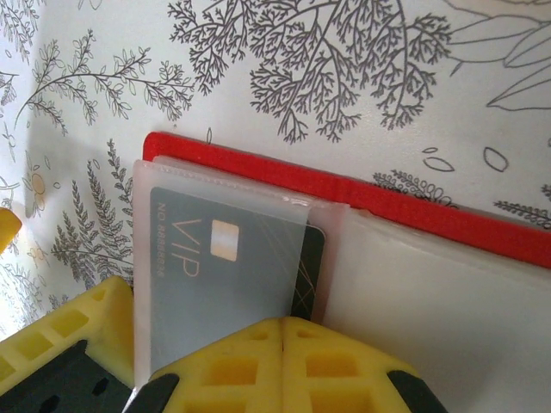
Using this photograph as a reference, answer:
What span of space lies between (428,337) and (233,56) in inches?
3.43

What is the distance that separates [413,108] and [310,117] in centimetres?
2.5

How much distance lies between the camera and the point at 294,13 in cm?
8.1

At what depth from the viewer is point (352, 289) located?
83 millimetres

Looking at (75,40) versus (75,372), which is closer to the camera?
(75,372)

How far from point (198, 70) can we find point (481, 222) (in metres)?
0.09

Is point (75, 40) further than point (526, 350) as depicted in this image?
Yes

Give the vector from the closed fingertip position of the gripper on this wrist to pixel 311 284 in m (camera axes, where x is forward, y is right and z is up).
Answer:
(-0.005, 0.008, 0.015)

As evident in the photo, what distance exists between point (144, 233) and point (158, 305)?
26 mm

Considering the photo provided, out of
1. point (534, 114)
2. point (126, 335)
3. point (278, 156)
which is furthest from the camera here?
point (126, 335)

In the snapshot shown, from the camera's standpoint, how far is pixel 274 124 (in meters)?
0.09

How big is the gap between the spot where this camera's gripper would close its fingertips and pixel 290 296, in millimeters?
11

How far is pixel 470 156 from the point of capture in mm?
68

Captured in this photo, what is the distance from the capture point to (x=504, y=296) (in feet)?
0.22

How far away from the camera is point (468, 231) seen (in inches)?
2.71

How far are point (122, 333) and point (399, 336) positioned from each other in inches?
3.88

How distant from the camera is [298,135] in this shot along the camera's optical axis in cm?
8.8

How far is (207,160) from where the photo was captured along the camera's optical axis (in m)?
0.10

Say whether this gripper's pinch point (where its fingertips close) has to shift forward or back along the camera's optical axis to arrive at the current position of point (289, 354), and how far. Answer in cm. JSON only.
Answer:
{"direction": "back", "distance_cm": 2.3}

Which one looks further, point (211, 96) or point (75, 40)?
point (75, 40)

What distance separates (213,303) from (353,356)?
0.05 meters

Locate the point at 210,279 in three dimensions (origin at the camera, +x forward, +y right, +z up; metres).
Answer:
(0.103, -0.021, -0.022)

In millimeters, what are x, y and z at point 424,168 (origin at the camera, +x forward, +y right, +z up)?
(73, 32, 8)

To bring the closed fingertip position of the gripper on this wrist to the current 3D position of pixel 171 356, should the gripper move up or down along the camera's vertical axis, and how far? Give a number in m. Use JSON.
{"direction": "down", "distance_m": 0.019}

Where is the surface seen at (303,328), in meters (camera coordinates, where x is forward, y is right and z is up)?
(0.082, 0.006, -0.030)

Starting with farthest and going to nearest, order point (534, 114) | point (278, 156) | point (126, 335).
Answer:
point (126, 335), point (278, 156), point (534, 114)

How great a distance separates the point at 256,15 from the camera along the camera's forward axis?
0.09m
